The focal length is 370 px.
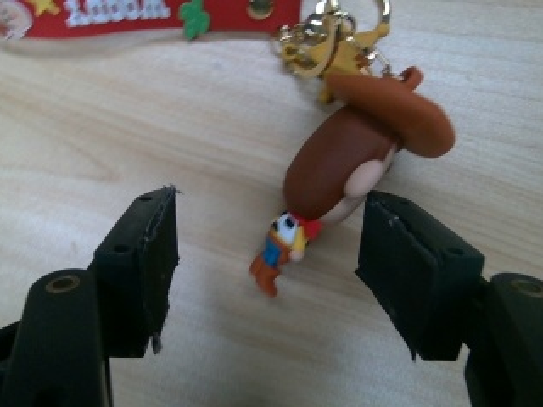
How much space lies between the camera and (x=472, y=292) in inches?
2.88

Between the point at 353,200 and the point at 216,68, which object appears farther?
the point at 216,68

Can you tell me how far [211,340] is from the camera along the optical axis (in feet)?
0.42

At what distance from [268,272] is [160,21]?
0.294ft

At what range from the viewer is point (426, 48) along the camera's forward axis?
126 millimetres

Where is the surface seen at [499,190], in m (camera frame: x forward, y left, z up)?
(0.127, -0.074, 0.004)

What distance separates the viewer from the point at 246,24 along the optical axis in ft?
0.40

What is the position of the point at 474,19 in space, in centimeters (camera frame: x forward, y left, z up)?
(12.6, -6.6, 6.0)

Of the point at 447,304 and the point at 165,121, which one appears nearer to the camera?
the point at 447,304

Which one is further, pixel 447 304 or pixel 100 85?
pixel 100 85

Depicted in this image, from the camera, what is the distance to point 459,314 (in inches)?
2.94

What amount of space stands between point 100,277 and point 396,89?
0.08 m

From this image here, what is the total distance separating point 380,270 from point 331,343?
1.93 inches

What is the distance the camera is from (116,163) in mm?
127

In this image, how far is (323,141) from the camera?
0.10 metres

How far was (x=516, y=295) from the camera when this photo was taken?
0.07 metres

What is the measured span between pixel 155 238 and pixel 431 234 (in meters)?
0.06
